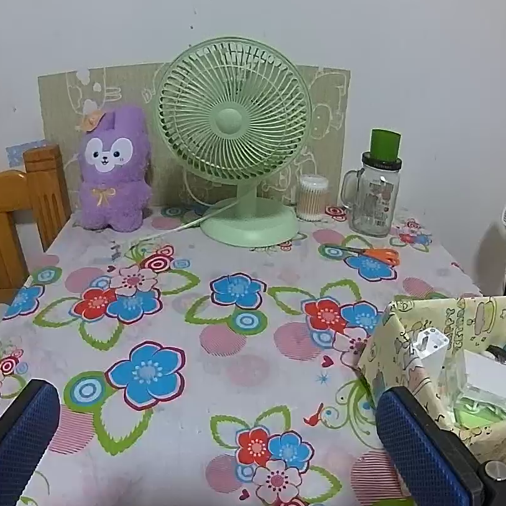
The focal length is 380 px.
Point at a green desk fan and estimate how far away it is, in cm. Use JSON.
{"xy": [234, 107], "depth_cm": 45.5}
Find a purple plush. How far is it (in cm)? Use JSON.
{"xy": [112, 158], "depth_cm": 61.6}
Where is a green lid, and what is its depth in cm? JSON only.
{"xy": [385, 141], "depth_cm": 55.9}
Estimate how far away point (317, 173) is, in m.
0.731
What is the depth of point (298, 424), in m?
0.329
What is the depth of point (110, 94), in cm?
63.4
